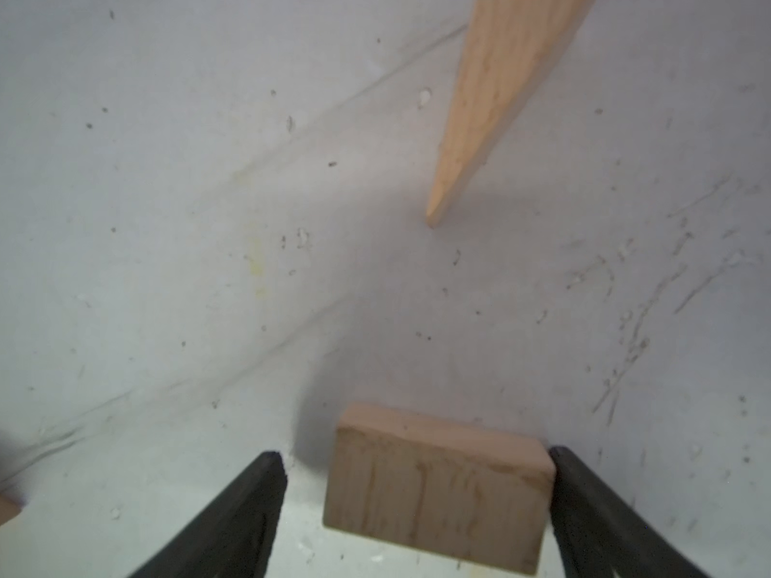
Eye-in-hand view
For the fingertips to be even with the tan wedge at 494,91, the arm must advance 1.5 inches.
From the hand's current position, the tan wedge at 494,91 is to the right.
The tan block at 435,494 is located 0.3 inches from the end effector's fingertips.
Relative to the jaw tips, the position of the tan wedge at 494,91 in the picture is higher.
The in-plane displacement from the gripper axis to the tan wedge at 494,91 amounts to 0.9 inches right and 3.6 inches up.
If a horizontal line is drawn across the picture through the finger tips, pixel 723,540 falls below it.
